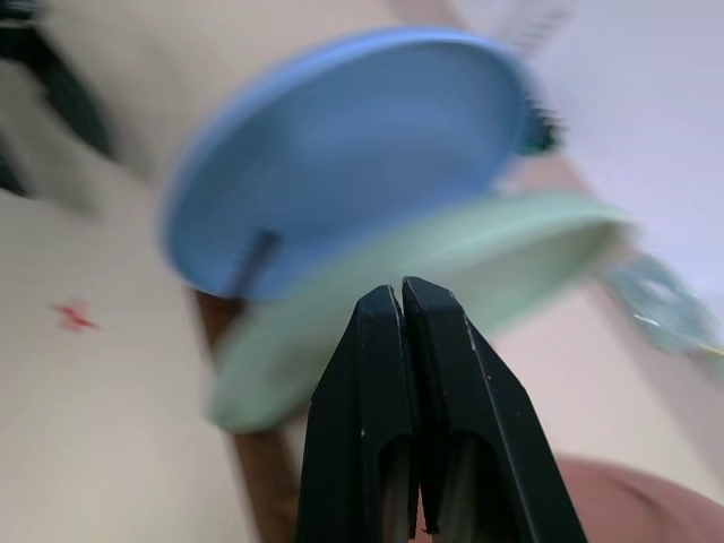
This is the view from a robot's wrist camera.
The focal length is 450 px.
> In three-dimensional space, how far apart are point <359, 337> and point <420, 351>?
1.0 centimeters.
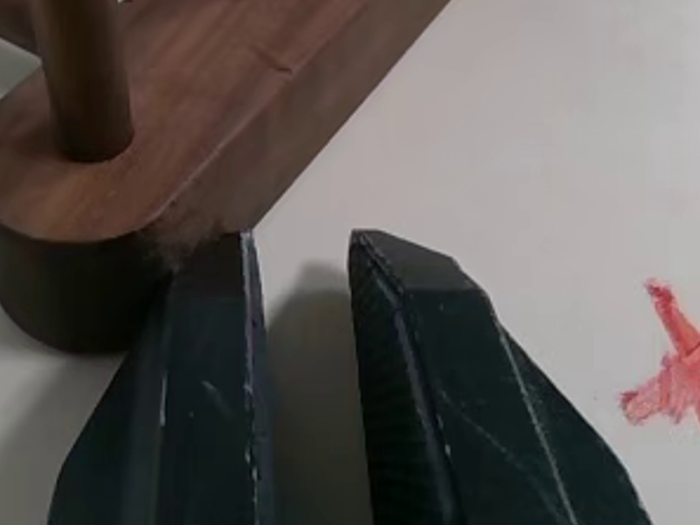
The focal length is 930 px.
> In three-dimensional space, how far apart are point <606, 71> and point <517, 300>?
4.3 centimeters.
